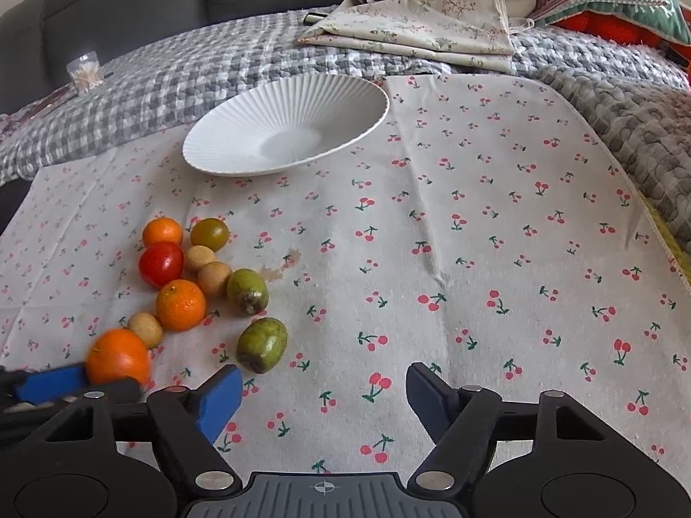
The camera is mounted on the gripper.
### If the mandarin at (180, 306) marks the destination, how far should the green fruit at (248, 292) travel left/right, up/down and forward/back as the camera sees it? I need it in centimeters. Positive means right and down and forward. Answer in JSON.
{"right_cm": -4.8, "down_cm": 1.0, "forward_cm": 0.1}

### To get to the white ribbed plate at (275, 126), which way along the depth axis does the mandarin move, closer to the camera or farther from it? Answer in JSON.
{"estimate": "farther"}

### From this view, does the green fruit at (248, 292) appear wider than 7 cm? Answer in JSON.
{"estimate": false}

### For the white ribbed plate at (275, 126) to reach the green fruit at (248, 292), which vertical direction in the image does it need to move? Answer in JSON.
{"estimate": "down"}

